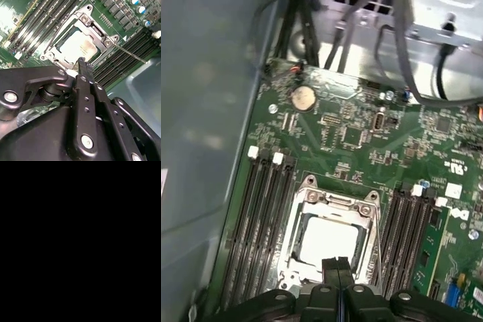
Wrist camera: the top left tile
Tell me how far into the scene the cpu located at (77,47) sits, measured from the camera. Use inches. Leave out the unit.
8.2

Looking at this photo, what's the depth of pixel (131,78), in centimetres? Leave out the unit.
24.2

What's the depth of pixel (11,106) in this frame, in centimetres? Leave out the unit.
6.5

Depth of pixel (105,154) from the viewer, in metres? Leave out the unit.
0.070

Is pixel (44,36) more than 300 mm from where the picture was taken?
No

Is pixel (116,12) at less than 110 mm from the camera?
No

